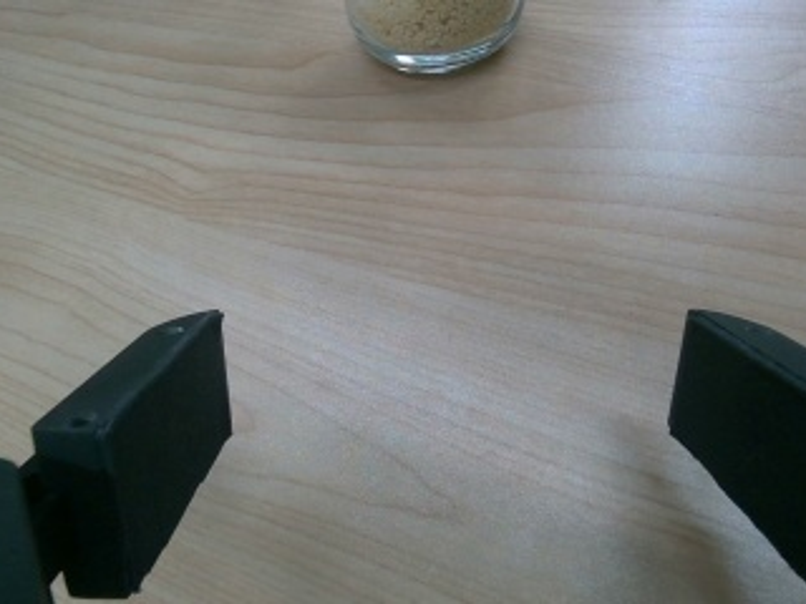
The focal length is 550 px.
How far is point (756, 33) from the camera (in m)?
0.176
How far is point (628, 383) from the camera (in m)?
0.119
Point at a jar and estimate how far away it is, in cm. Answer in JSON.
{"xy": [429, 36], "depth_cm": 16.7}
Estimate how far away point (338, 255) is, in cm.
14.8
